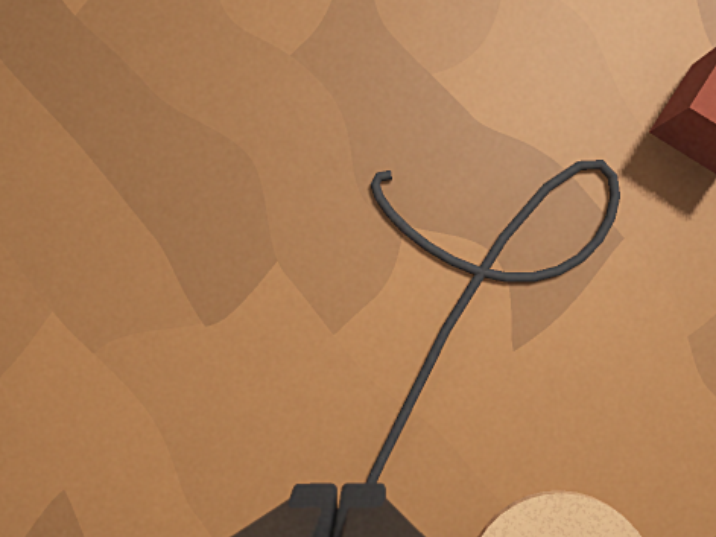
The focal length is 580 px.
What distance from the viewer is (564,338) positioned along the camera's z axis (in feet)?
0.877

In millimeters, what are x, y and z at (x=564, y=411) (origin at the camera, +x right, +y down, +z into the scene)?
(97, 67, 266)

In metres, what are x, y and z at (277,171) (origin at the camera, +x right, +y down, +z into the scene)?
(-0.038, -0.047, 0.280)

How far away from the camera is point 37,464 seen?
0.284m

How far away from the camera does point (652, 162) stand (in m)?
0.267

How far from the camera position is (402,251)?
274mm

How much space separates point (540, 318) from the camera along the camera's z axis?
10.57 inches

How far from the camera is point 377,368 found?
0.273 m

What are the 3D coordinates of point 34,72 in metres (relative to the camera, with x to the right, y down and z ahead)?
(-0.158, -0.096, 0.290)

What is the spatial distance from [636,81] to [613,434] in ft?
0.550

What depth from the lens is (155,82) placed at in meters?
0.285

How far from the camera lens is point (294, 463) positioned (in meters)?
0.275

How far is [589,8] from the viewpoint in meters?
0.271

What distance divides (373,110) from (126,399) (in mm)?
181
